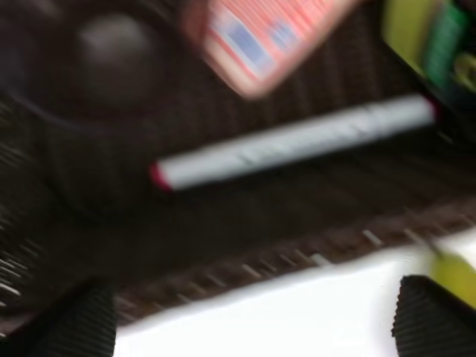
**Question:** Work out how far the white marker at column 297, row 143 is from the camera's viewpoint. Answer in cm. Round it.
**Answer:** 25

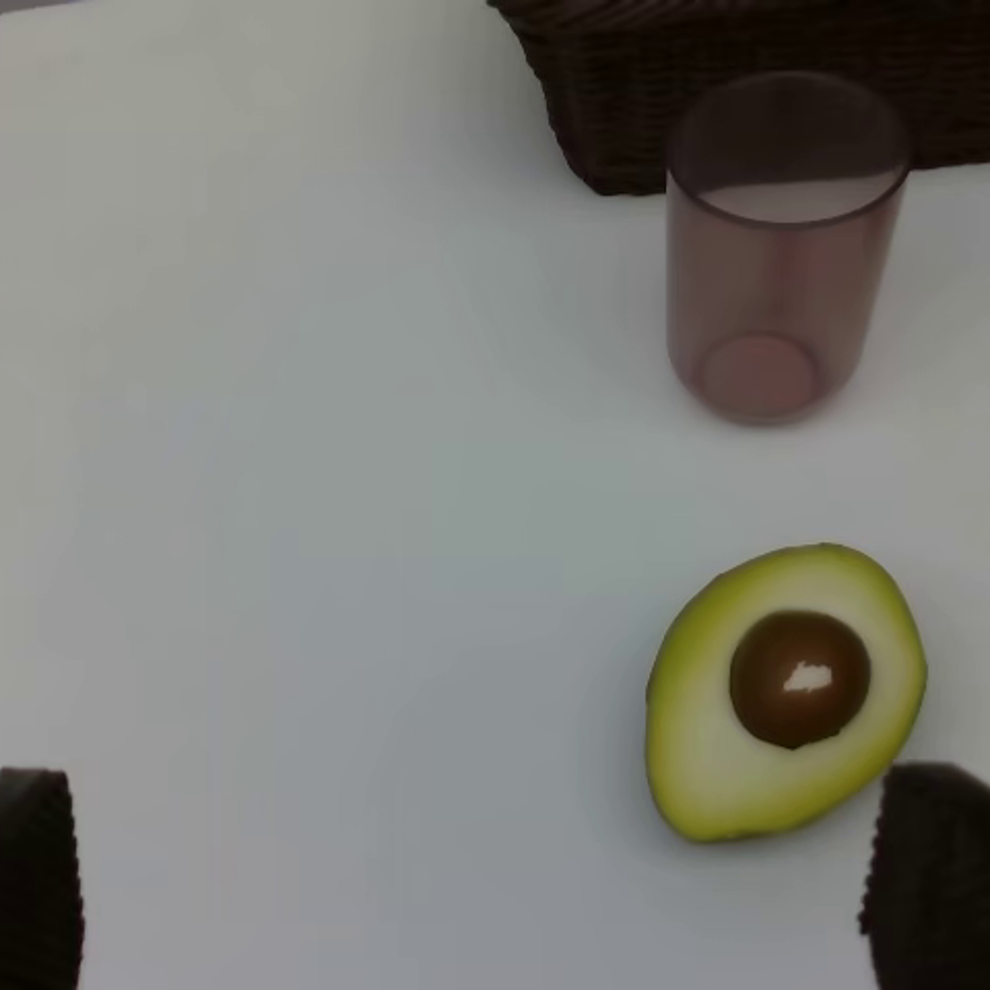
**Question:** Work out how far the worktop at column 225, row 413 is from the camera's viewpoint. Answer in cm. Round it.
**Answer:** 41

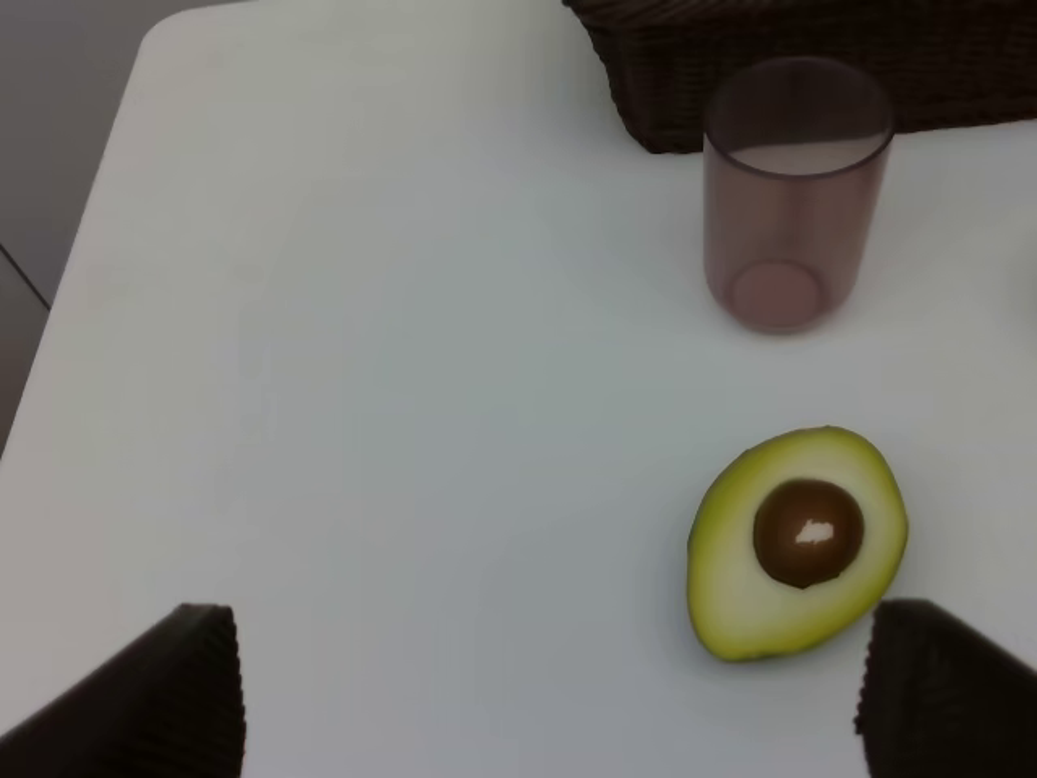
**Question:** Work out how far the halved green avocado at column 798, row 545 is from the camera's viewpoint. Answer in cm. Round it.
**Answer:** 29

